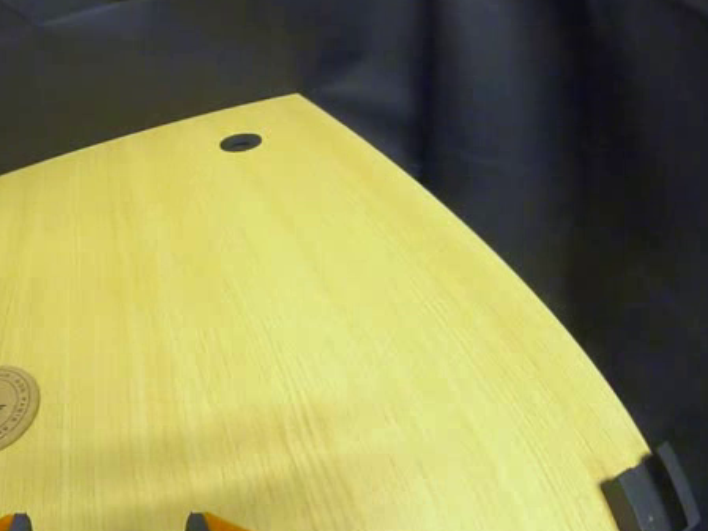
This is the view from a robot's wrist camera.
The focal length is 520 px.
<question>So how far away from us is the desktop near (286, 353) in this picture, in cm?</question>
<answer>35.8 cm</answer>
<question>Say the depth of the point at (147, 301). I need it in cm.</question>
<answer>40.0 cm</answer>
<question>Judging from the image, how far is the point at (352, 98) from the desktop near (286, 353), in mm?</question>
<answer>581 mm</answer>
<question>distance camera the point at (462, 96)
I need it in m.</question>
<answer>0.762 m</answer>
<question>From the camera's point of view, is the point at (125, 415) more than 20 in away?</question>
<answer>no</answer>
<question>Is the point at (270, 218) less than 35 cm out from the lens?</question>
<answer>no</answer>
